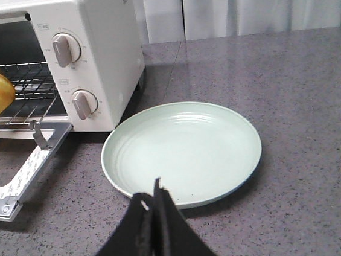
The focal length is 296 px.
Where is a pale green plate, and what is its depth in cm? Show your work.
Pixel: (183, 152)
Edges: (108, 136), (254, 169)
Span in pixels = sqrt((254 - 108)^2 + (169 - 136)^2) = 150 px
Real span ≈ 19.1 cm
Depth = focal length * real span / span in pixels = 296 * 19.1 / 150 = 37.7 cm
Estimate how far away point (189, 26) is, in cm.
70.1
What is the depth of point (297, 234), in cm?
28.1
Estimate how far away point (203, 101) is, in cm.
49.2
